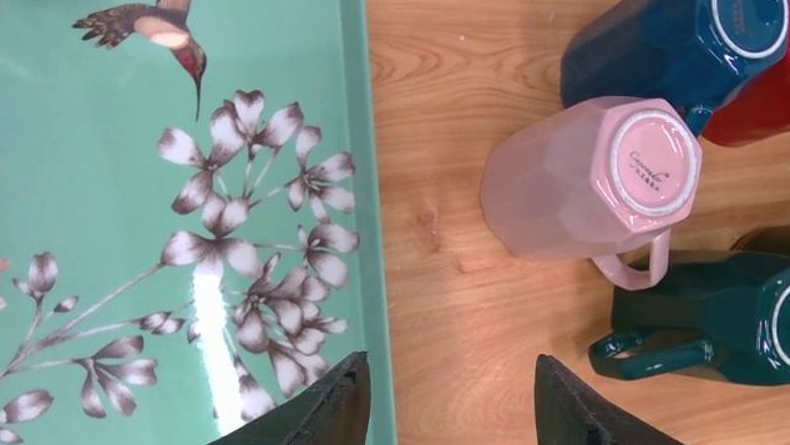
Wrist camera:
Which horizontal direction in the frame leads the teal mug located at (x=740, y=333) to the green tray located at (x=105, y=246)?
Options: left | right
left
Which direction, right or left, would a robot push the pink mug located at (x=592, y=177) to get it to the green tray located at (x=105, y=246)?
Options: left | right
left
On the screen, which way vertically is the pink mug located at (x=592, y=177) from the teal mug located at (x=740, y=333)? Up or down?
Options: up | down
up
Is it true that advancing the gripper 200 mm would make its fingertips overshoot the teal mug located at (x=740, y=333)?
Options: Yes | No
Yes
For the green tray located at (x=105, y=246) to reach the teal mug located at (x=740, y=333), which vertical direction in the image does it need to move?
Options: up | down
down
